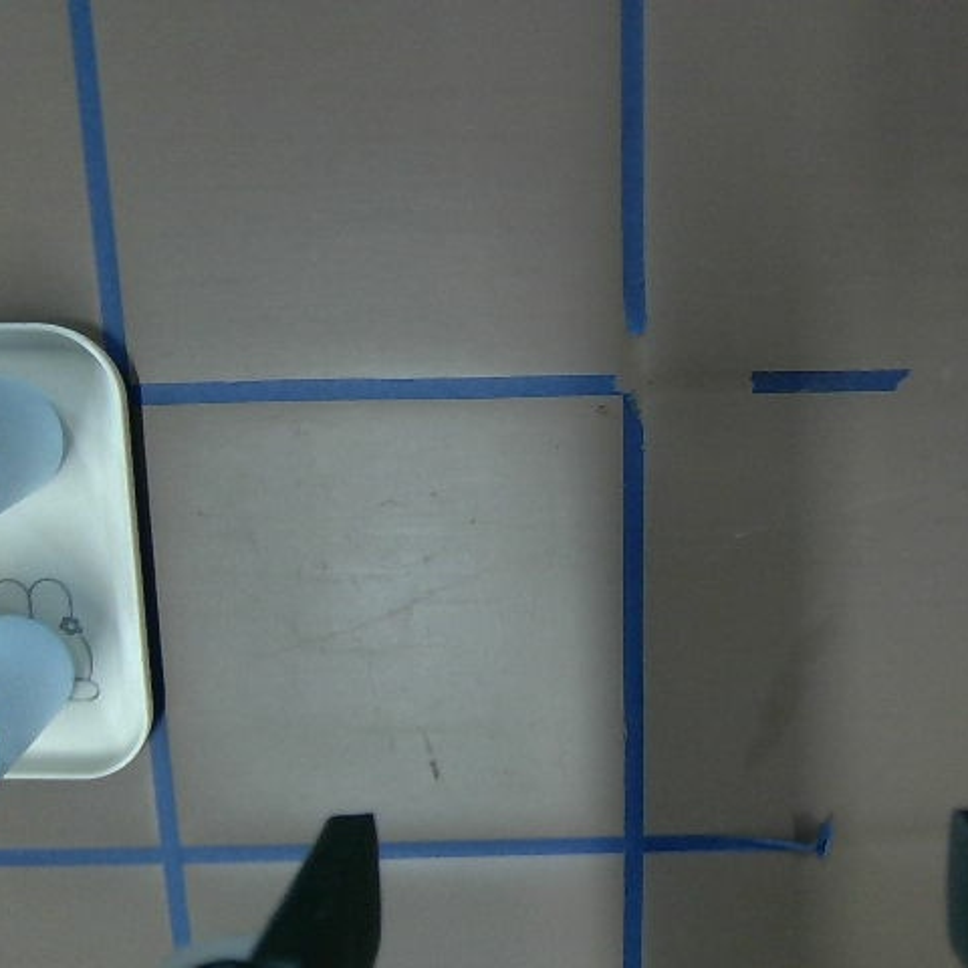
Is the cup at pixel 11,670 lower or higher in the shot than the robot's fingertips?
higher
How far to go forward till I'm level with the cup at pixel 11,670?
242 mm
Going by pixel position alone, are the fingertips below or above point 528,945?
above
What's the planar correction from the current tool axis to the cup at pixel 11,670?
268 mm left, 48 mm down
